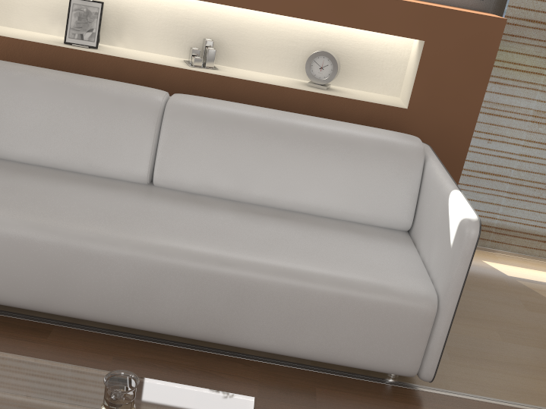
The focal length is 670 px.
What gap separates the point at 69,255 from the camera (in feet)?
7.01

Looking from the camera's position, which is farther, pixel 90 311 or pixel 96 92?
pixel 96 92

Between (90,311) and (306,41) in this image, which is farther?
(306,41)

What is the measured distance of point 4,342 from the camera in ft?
7.06

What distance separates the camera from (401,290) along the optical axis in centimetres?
218

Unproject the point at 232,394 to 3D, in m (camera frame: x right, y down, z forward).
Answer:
(-0.10, 0.47, 1.65)

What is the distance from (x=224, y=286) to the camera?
2.16 meters

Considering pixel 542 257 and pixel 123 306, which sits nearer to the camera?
pixel 123 306

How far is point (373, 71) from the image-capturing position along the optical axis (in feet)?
11.0

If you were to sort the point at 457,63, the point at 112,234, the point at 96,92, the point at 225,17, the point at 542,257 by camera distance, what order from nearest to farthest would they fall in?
the point at 112,234 → the point at 96,92 → the point at 457,63 → the point at 225,17 → the point at 542,257

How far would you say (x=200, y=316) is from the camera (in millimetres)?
2203

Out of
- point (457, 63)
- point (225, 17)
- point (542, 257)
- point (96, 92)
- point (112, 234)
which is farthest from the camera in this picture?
point (542, 257)

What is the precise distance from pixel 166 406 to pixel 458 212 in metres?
1.13

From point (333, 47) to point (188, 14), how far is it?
73cm

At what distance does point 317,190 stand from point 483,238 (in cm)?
123

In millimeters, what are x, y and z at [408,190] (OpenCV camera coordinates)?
(529, -54, 2660)

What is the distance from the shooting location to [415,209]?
2674 millimetres

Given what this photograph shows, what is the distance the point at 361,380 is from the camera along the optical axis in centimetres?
233

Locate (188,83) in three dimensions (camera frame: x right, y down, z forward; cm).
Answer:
(-39, -57, 314)

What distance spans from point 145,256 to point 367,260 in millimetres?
759

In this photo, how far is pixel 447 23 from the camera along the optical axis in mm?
3011

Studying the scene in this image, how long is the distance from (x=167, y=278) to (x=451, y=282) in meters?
0.90

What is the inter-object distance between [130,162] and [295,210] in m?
0.67
